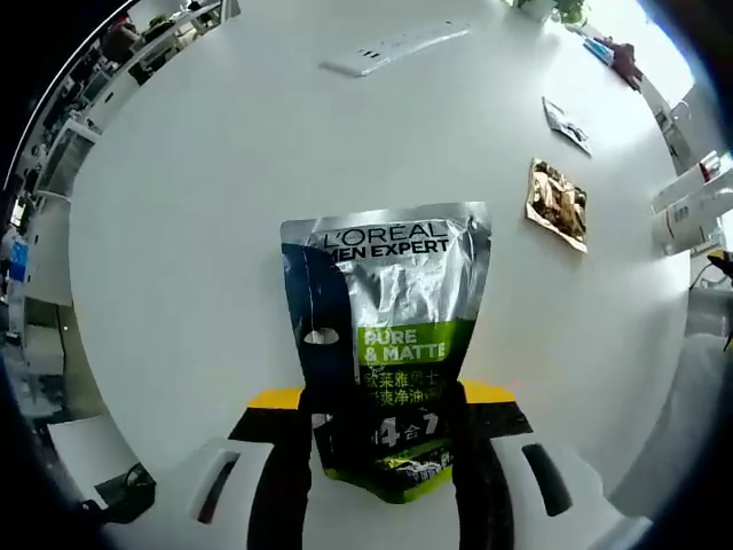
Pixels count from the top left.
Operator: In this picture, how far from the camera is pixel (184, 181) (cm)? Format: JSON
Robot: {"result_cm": 15.2}
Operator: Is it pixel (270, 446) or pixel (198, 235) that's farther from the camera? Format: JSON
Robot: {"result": "pixel (198, 235)"}
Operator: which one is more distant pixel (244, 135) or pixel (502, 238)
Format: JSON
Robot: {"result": "pixel (244, 135)"}
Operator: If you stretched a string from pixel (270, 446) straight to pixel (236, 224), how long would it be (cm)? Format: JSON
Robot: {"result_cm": 13.4}
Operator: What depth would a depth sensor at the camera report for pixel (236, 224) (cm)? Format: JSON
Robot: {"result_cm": 14.1}
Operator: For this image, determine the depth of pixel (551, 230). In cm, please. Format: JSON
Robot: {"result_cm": 13.6}
